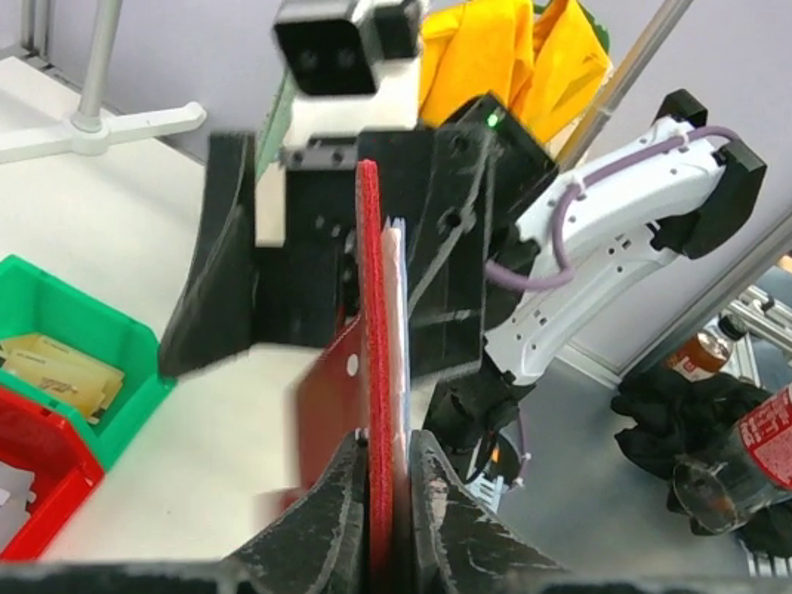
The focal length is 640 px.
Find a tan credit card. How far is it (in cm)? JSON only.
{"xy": [67, 381], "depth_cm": 58.4}
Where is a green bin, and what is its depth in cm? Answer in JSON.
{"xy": [15, 302], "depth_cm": 58.0}
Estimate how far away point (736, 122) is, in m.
0.742
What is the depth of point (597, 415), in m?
0.918
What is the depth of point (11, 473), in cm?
51.6
